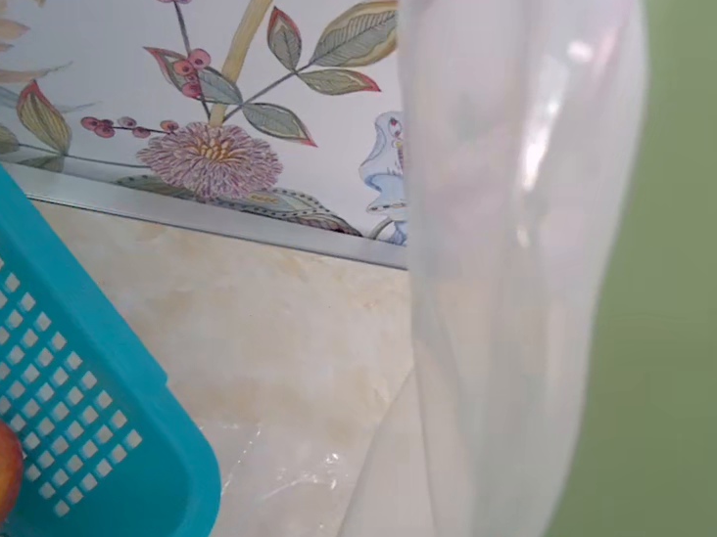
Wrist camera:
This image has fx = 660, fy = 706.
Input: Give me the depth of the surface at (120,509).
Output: 34.2 centimetres
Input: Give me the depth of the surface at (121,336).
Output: 32.9 centimetres
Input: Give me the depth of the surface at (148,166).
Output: 49.4 centimetres
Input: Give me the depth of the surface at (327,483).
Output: 45.8 centimetres
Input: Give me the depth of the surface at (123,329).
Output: 33.1 centimetres
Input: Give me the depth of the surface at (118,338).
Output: 32.8 centimetres
